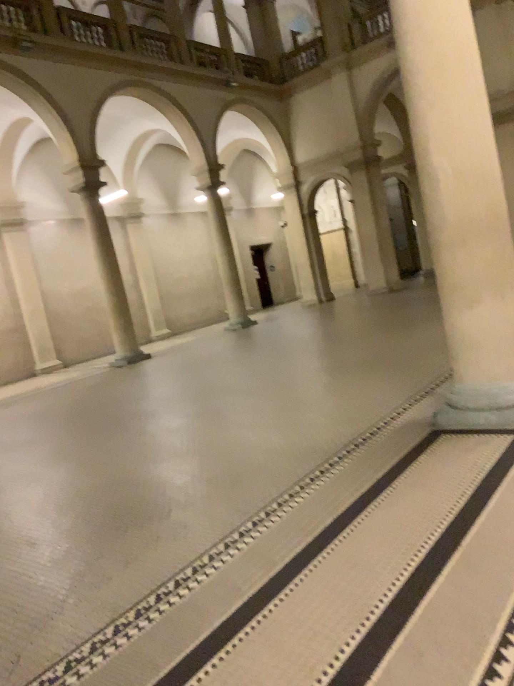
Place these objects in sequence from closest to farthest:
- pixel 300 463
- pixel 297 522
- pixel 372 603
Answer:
pixel 372 603 < pixel 297 522 < pixel 300 463

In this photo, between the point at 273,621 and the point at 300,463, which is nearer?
the point at 273,621

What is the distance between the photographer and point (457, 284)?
4.01 metres

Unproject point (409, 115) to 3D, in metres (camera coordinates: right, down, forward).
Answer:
(1.09, -1.56, 4.03)

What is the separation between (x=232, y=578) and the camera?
2693mm

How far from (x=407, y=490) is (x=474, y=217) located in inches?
75.8

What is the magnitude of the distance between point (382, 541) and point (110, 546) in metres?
1.62

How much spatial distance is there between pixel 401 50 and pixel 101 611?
12.7 feet

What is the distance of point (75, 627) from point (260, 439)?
237 centimetres

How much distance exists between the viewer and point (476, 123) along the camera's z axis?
3764 millimetres

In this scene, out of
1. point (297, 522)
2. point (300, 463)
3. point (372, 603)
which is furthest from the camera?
point (300, 463)

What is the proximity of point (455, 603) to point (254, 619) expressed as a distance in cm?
79

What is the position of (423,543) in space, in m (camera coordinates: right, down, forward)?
(0.77, 0.96, 2.61)

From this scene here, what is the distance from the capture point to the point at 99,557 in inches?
128

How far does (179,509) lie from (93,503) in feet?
2.64

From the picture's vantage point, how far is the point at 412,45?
3885 mm

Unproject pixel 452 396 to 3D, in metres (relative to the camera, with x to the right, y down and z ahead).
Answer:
(1.43, 0.44, 4.15)

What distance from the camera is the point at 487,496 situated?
117 inches

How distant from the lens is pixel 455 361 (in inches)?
163

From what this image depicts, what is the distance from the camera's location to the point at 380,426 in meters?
4.57

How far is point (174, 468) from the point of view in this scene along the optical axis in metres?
4.51

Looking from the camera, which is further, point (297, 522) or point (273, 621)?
point (297, 522)
